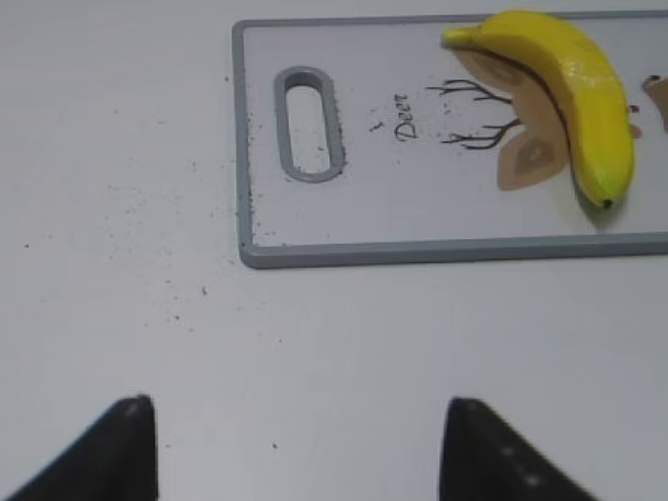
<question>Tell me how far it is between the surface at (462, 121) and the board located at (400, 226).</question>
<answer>roughly 0.103 m</answer>
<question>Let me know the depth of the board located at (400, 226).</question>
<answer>Somewhere near 0.440 m.</answer>
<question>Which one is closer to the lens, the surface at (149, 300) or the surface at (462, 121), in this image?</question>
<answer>Going with the surface at (149, 300).</answer>
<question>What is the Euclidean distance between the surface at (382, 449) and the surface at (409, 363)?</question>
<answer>Approximately 0.050 m.</answer>
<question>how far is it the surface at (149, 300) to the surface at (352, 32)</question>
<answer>It's about 0.270 m.</answer>
